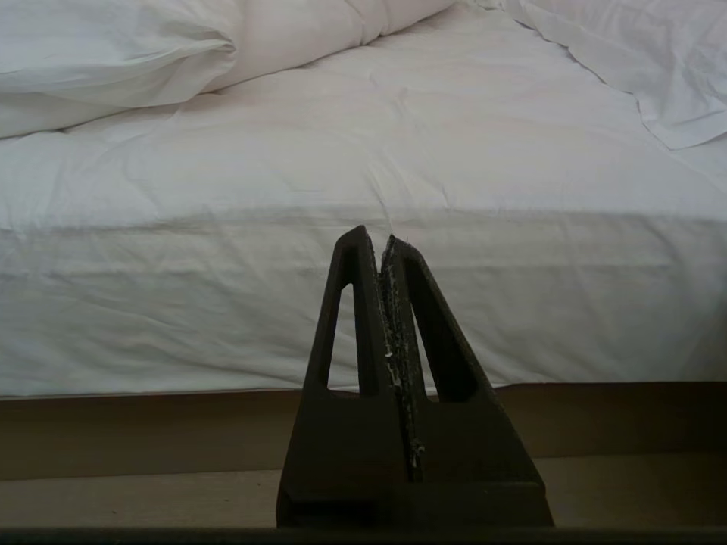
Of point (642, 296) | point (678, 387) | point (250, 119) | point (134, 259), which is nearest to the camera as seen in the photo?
point (134, 259)

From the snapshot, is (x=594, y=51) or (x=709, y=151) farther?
(x=594, y=51)

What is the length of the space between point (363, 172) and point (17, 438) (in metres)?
0.673

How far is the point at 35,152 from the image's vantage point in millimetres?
506

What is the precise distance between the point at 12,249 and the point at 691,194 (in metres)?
0.653

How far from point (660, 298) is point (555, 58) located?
1.507ft

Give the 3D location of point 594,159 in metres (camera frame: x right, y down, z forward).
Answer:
(0.234, -0.115, 0.508)

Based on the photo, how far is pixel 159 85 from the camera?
1.806ft

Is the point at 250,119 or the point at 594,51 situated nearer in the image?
the point at 250,119

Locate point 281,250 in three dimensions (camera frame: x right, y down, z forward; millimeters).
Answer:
(-80, -21, 468)

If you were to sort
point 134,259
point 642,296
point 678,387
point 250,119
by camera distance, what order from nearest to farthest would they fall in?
point 134,259 → point 642,296 → point 250,119 → point 678,387

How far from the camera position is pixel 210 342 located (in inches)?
20.48

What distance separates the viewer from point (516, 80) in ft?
2.323

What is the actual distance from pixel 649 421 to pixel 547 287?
0.435 metres

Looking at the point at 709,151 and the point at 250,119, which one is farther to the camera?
the point at 250,119

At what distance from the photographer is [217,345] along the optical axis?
20.59 inches

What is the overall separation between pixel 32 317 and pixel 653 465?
91.1 centimetres

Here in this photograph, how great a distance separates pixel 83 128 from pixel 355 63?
1.388 ft

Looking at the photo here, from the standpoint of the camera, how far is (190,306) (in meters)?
0.493

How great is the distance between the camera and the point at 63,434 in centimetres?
71.6

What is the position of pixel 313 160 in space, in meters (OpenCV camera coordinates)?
(-0.052, -0.114, 0.496)

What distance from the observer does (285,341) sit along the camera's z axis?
51.8 cm

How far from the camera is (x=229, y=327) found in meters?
0.507
